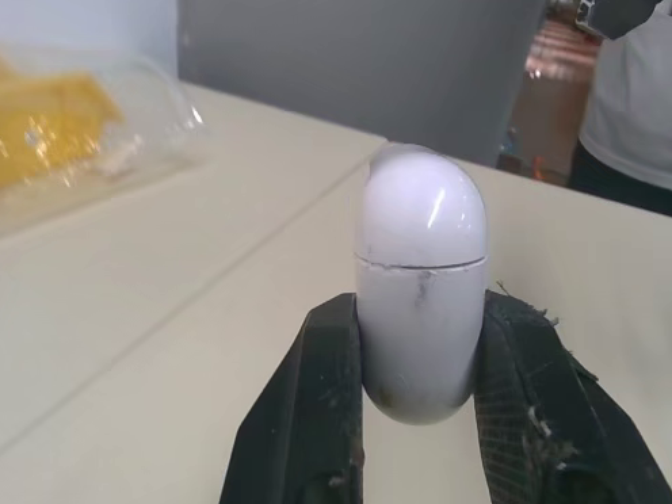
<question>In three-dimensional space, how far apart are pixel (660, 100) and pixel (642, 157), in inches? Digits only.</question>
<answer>3.4</answer>
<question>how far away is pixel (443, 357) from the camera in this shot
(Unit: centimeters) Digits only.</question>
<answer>7.6</answer>
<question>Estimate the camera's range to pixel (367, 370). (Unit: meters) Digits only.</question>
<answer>0.082</answer>
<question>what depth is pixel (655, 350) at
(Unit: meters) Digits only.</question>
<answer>0.346</answer>
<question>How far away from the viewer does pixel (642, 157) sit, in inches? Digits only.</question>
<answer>28.5</answer>
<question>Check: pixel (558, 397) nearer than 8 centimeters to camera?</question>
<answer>yes</answer>
